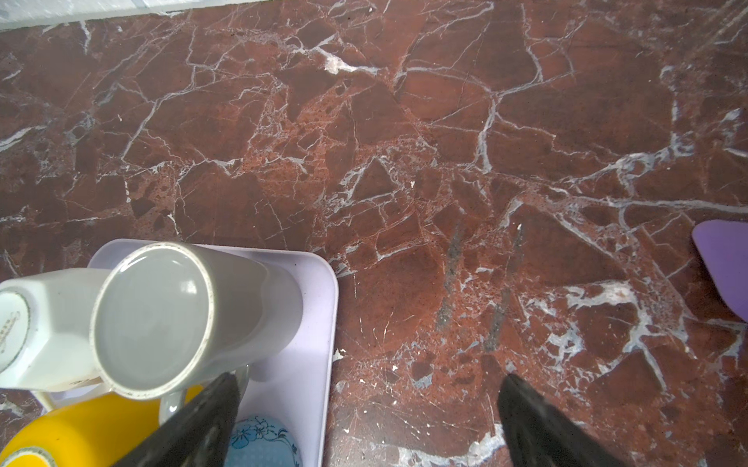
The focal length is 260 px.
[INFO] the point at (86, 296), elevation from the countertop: 9.4 cm
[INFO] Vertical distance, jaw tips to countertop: 14.2 cm
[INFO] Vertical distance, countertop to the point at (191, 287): 11.6 cm
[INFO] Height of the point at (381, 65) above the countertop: 0.0 cm
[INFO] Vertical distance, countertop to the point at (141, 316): 11.4 cm
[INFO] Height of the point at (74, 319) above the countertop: 10.2 cm
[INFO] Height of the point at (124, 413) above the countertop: 7.2 cm
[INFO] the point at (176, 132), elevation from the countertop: 0.0 cm
